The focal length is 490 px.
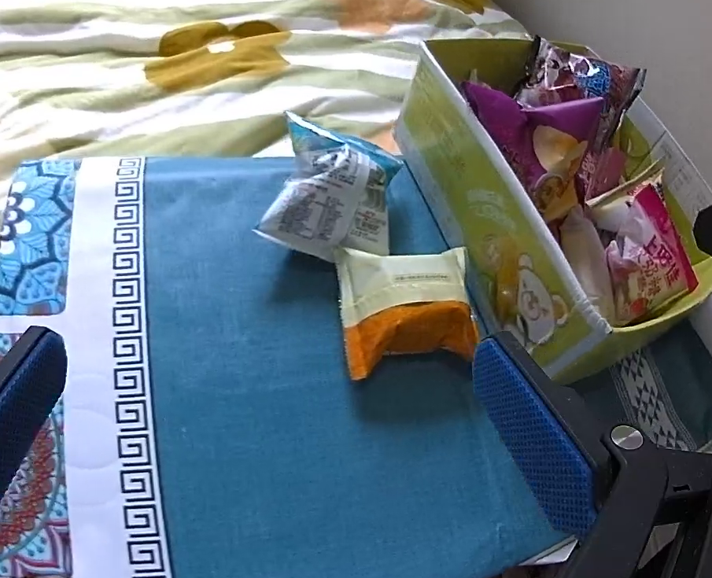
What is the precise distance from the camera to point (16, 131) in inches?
22.53

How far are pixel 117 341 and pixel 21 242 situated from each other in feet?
0.40

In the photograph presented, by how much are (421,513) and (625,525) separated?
10.84 inches

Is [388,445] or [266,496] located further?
[388,445]

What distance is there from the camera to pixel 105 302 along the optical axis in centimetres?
32.5

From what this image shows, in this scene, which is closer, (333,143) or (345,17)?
(333,143)

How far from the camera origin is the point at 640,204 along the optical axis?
34.9 centimetres

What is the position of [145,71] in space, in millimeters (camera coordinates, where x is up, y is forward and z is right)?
(357, 697, -345)

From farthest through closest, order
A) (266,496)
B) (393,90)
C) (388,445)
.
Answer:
1. (393,90)
2. (388,445)
3. (266,496)

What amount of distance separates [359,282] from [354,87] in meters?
0.54

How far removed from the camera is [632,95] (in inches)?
15.36

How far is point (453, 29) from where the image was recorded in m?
0.98

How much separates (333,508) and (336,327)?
13.5cm

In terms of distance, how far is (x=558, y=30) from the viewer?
44.24 inches

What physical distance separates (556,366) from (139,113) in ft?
2.14

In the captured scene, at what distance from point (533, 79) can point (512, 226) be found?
0.19 meters

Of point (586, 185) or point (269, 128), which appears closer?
point (586, 185)

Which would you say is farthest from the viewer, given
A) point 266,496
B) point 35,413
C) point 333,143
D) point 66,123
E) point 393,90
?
point 393,90

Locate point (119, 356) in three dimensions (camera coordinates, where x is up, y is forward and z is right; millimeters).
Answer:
(-52, 310, -161)

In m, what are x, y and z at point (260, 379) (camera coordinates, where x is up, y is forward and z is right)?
(-0.064, 0.331, -0.064)

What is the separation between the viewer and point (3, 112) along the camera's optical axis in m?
0.58

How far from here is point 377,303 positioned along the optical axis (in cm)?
33.4

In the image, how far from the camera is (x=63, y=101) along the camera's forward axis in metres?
0.62
